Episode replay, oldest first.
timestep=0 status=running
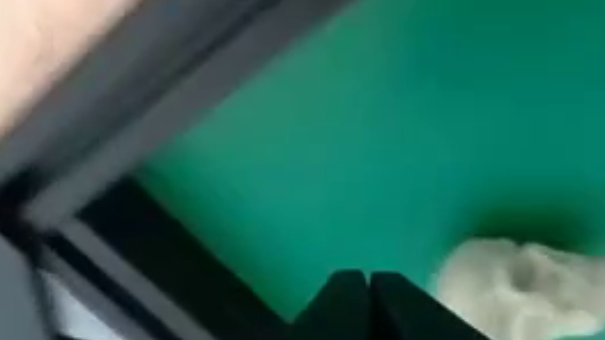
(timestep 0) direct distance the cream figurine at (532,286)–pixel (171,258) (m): 0.072
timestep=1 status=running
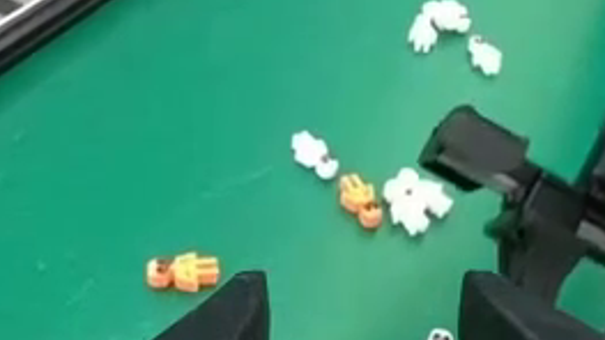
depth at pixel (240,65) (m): 0.514
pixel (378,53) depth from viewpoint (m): 0.544
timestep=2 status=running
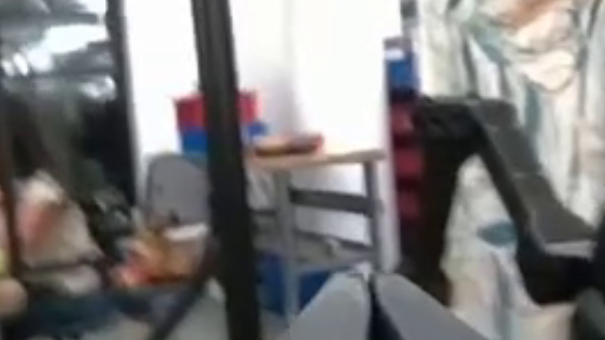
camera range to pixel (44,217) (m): 2.039
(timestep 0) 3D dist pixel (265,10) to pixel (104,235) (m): 0.060
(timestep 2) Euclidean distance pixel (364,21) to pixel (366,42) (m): 0.085
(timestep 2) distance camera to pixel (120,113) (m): 3.284
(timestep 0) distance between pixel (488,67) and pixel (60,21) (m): 0.073
